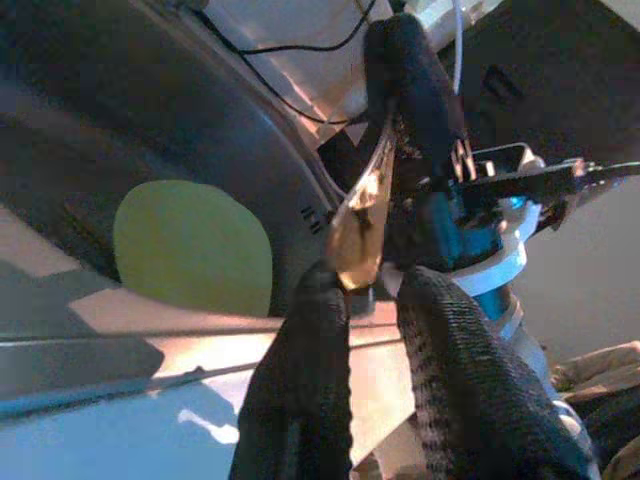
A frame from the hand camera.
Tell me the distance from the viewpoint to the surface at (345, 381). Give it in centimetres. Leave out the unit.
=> 6.7
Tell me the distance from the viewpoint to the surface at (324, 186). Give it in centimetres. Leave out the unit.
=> 57.4
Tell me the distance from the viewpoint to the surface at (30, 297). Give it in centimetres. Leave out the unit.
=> 13.6
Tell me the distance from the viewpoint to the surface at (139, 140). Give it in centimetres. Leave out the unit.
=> 50.6
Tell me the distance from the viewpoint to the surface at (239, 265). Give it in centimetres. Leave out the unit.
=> 49.5
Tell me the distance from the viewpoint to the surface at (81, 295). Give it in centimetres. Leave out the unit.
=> 15.3
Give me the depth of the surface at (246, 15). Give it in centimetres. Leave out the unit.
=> 56.0
